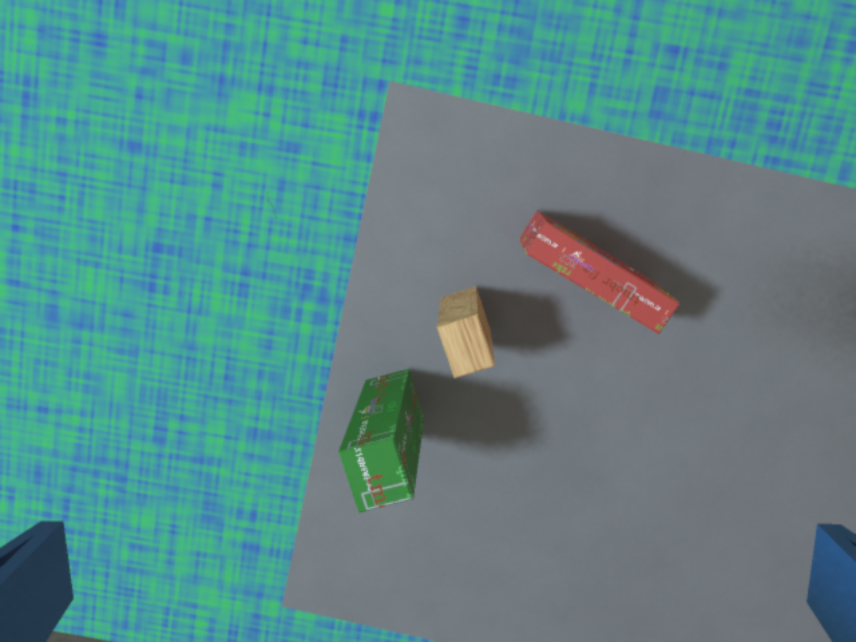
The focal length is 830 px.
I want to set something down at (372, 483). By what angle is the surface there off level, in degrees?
about 0 degrees

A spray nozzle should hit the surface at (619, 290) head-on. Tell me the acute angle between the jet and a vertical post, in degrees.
about 0 degrees

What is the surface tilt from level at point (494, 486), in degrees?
about 0 degrees

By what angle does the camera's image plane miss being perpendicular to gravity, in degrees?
about 14 degrees

